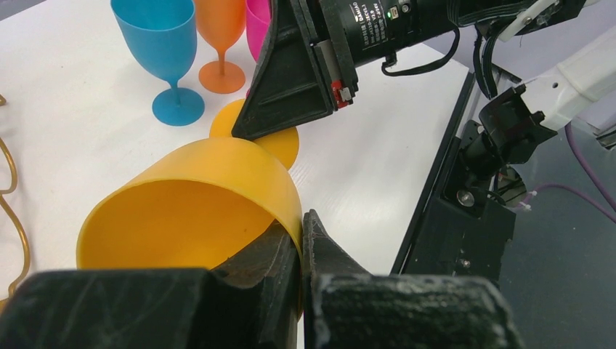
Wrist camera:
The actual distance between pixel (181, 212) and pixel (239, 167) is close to 5.2 centimeters.
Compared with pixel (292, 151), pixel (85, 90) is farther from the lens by 19.0 centimeters.
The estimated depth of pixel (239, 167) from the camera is 12.6 centimeters.
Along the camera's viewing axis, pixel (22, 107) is 42.4 centimeters out.
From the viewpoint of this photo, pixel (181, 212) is 15.7 centimeters away.
